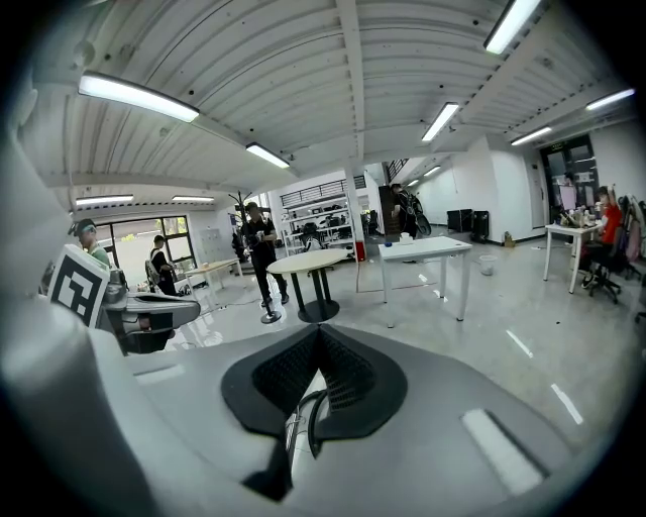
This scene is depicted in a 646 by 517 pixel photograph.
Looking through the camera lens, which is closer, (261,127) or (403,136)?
(261,127)

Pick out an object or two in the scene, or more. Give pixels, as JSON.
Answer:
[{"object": "hose", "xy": [311, 422]}]

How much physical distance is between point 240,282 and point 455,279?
4.703 metres

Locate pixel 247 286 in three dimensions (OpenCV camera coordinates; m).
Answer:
(-1.816, 0.724, 3.449)

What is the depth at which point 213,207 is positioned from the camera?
5023 millimetres

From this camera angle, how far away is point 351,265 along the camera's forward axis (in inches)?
141.14

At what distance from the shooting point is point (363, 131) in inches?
83.26

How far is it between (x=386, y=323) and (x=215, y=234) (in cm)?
589.9

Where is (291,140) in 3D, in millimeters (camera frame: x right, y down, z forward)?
(-590, -2156, 2425)

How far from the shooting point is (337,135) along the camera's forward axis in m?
2.311

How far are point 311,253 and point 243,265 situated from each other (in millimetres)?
4365

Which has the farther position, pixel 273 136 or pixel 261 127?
pixel 273 136

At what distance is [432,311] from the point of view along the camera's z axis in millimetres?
1340

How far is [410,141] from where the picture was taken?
2.837m

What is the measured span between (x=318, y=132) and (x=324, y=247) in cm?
236.1

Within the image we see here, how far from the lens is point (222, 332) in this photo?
5.415 ft

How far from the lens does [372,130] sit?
2.145m
